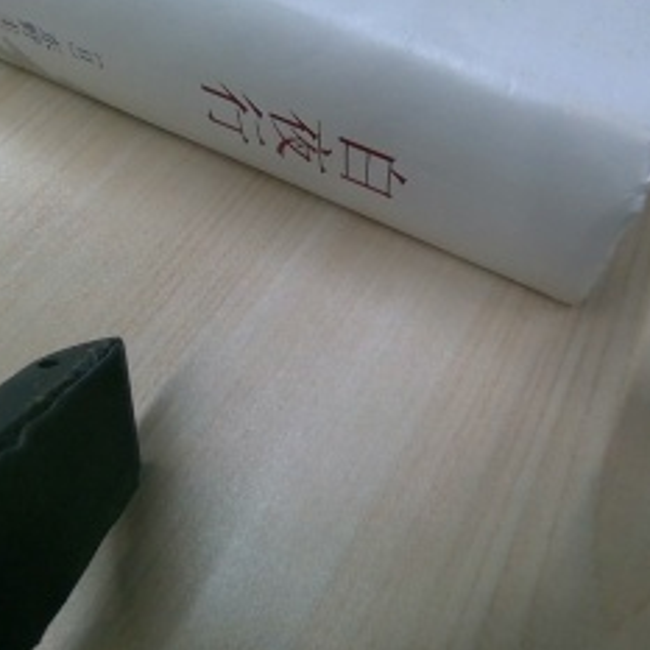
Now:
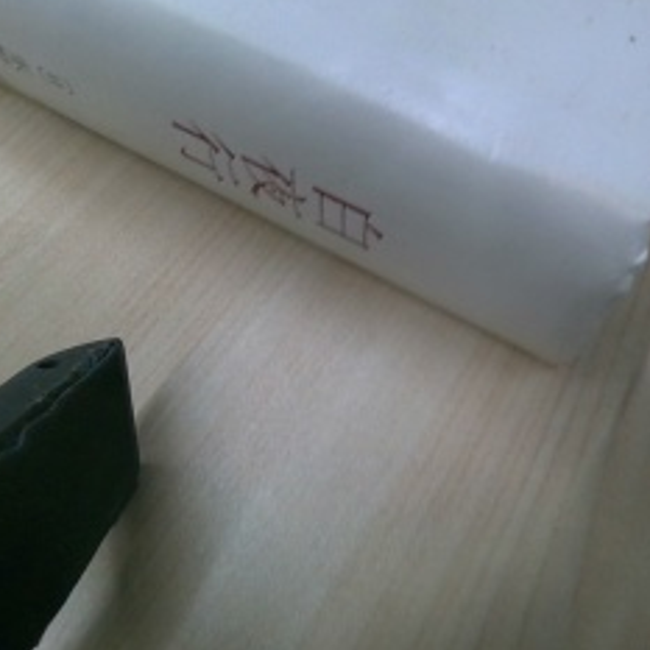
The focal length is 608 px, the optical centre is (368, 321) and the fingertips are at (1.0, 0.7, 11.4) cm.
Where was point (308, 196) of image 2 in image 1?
[333, 148]
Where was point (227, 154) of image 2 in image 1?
[255, 113]
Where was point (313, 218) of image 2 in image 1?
[338, 171]
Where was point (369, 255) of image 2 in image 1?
[391, 204]
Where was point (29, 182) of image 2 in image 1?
[47, 165]
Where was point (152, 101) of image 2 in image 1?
[183, 65]
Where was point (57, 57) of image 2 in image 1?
[88, 29]
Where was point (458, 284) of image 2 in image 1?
[473, 227]
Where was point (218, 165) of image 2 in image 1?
[245, 126]
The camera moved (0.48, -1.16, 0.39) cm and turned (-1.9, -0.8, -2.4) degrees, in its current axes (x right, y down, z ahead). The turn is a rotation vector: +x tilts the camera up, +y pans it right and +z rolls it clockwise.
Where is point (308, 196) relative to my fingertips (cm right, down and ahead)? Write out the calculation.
Same point in image 1: (333, 148)
Lens distortion: small
With the camera's turn undone = (333, 148) rotated by (1.9, 0.8, 2.4) degrees = (349, 125)
Shift in y = 125 − 196 = -71 px
Pixels from centre = 125 − 321 = -196 px
Depth = (focal length × move down − pixels from centre × move ahead) ÷ shift = (608 × (-1.16) − (-196) × 0.39) ÷ (-71) = (-705.28 − (-76.44)) ÷ (-71) = -628.84 ÷ (-71) = 8.9 cm
Right of the camera = (x − centre x) × depth ÷ focal length = (308 − 368) × 8.9 ÷ 608 = -0.9 cm
Down from the camera = (y − centre y) × depth ÷ focal length = (196 − 321) × 8.9 ÷ 608 = -1.8 cm
From the fingertips = (right, down, depth) − fingertips = (-0.9, -1.8, 8.9) − (1.0, 0.7, 11.4) = (-1.9, -2.5, -2.5) cm
Between the fingers? no
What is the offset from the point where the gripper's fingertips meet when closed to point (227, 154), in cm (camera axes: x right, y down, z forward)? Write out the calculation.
Same point in image 1: (255, 113)
Lens distortion: small
With the camera's turn undone = (255, 113) rotated by (1.9, 0.8, 2.4) degrees = (272, 86)
Shift in y = 86 − 154 = -68 px
Pixels from centre = 86 − 321 = -235 px
Depth = (focal length × move down − pixels from centre × move ahead) ÷ shift = (608 × (-1.16) − (-235) × 0.39) ÷ (-68) = (-705.28 − (-91.65)) ÷ (-68) = -613.63 ÷ (-68) = 9.0 cm
Right of the camera = (x − centre x) × depth ÷ focal length = (227 − 368) × 9.0 ÷ 608 = -2.1 cm
Down from the camera = (y − centre y) × depth ÷ focal length = (154 − 321) × 9.0 ÷ 608 = -2.5 cm
From the fingertips = (right, down, depth) − fingertips = (-2.1, -2.5, 9.0) − (1.0, 0.7, 11.4) = (-3.1, -3.2, -2.4) cm
Between the fingers? no
